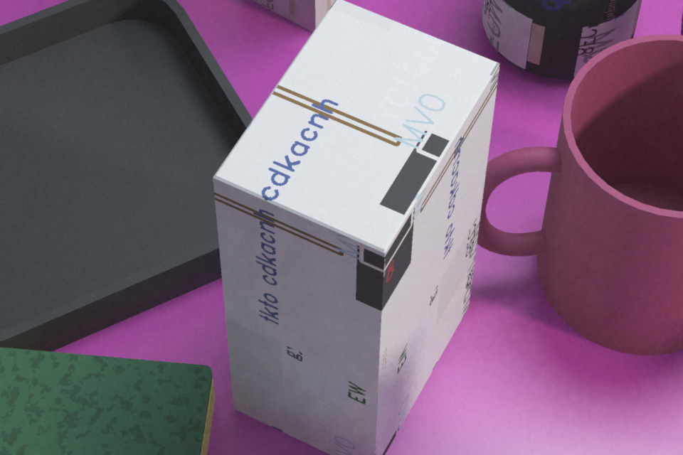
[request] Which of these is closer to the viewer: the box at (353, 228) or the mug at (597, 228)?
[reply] The box.
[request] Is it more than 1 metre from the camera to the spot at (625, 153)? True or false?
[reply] False.
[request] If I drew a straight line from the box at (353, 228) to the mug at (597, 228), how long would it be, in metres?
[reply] 0.144 metres.
